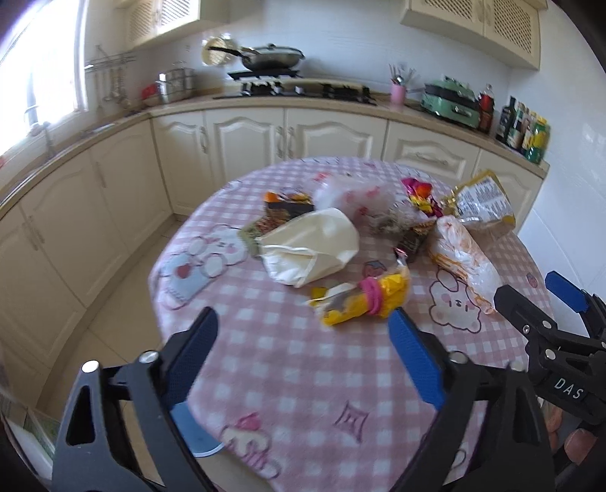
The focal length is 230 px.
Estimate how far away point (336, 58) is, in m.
1.040
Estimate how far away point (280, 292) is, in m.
0.221
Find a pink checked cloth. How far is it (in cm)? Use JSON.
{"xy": [318, 407], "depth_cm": 14.0}
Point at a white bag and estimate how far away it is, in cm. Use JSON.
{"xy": [312, 253], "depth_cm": 20.1}
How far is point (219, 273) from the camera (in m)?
0.233
